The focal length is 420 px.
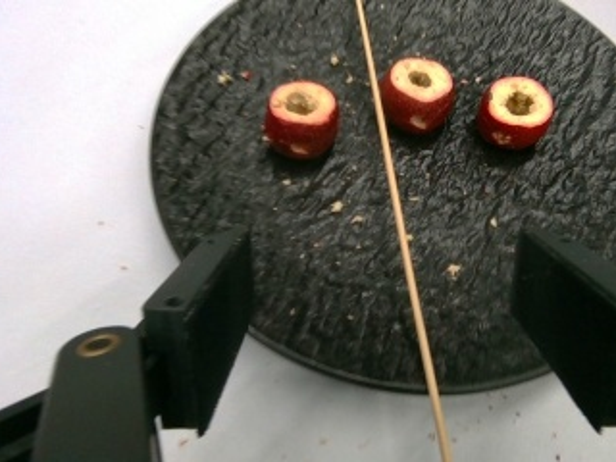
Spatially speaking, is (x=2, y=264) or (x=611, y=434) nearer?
(x=611, y=434)

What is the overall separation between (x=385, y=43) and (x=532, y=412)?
6.72 inches

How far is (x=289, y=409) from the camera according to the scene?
145mm

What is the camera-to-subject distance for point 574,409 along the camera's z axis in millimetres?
138

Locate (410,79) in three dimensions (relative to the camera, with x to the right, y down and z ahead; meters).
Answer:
(0.043, -0.063, 0.172)

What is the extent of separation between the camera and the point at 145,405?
2.19 inches

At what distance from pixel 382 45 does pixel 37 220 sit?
0.562ft

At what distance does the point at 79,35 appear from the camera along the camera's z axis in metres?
0.226

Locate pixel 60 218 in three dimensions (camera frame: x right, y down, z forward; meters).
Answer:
(-0.102, -0.005, 0.181)

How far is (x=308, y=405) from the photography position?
0.145m

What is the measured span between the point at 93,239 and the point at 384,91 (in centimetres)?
13.4

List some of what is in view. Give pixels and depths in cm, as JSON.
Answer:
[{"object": "black plate", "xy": [222, 193], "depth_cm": 16.3}, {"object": "skewer", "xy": [401, 231], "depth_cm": 15.6}]

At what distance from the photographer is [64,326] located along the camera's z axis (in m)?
0.162

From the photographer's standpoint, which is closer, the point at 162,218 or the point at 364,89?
the point at 162,218

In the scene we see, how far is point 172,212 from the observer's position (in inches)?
6.04

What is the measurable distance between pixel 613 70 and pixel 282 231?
163 millimetres

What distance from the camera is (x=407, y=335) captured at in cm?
13.5

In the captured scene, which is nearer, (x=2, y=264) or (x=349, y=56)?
(x=2, y=264)
